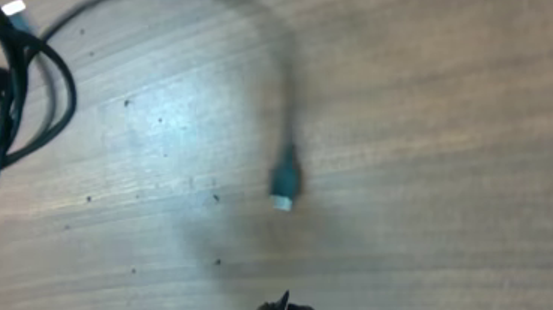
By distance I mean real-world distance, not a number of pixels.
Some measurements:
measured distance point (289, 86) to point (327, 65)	0.036 meters
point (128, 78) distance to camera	0.479 meters
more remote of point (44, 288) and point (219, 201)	point (44, 288)
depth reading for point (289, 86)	0.397 meters
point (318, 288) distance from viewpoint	0.380 meters
